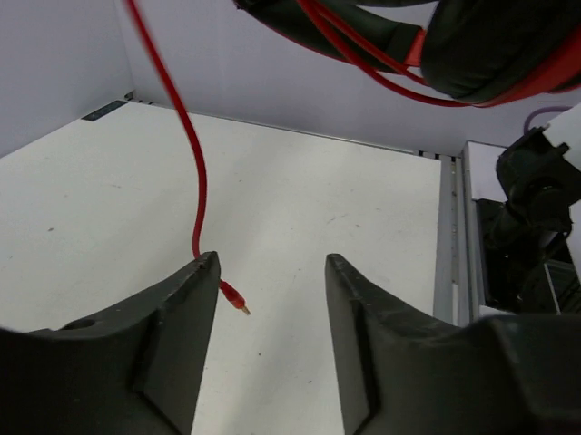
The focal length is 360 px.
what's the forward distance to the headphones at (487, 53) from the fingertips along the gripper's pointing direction ~0.028 meters
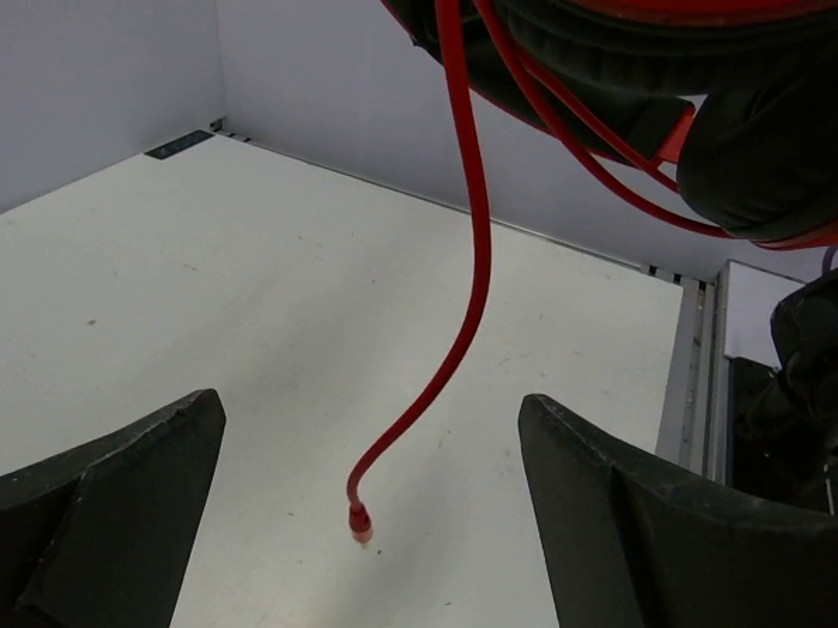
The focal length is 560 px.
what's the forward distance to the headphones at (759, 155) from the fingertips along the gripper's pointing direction ~0.019 meters
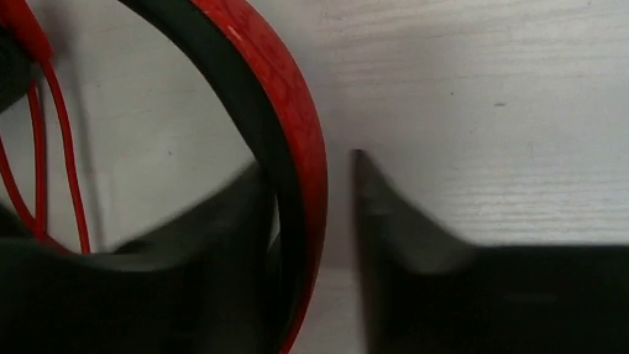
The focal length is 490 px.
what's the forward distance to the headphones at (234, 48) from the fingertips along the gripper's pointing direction ~0.006 meters
